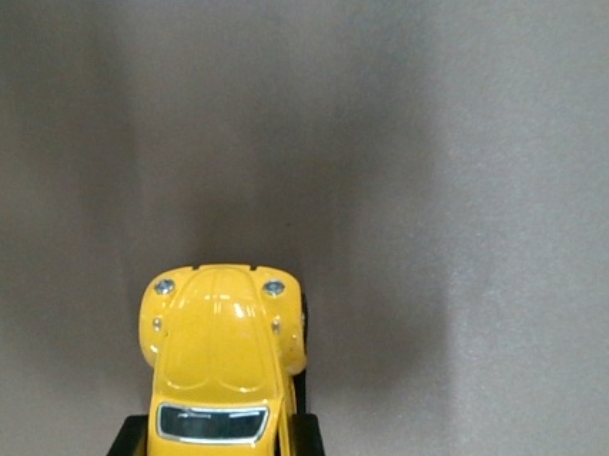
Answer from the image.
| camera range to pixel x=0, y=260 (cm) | 16.6 |
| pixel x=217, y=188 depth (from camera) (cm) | 15.9 |
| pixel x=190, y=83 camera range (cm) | 15.6 |
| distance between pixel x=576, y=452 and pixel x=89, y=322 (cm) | 14.8 |
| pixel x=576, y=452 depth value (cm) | 16.0 |
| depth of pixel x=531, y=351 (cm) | 15.8 |
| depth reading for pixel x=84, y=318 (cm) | 16.6 |
